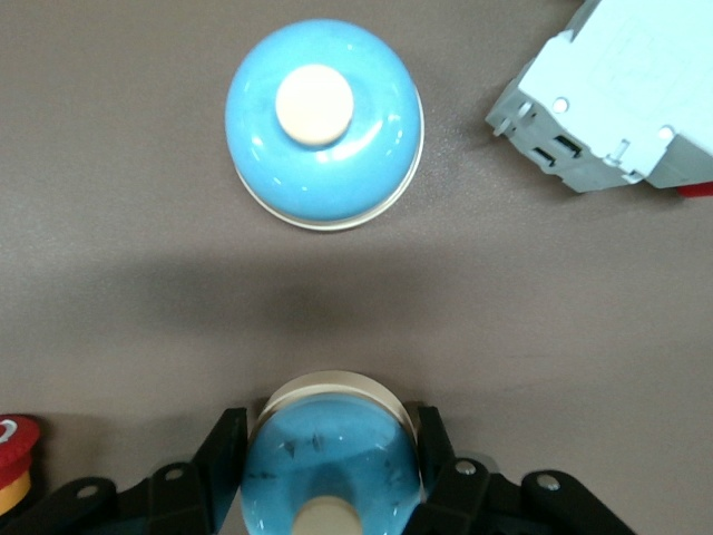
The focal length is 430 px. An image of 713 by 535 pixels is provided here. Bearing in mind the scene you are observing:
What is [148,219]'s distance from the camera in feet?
0.498

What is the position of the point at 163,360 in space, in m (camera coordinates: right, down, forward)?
(-0.071, 0.033, 0.156)

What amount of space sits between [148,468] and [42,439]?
4.1 cm

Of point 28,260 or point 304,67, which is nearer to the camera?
point 304,67

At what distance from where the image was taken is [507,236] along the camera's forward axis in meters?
0.149

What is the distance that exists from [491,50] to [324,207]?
0.267 feet

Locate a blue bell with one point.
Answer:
[331,474]

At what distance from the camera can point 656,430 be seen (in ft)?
0.505

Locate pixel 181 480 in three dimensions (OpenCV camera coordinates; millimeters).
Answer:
(-45, 54, 109)

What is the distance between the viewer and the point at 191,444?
0.521ft

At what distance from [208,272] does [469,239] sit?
93mm

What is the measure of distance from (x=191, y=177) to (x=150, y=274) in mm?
38

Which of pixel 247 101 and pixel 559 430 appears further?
pixel 559 430

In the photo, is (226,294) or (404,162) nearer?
(404,162)

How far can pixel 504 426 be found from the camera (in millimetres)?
155

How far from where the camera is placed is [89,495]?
0.333ft

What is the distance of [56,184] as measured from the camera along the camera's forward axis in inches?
5.96

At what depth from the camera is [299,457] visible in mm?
128
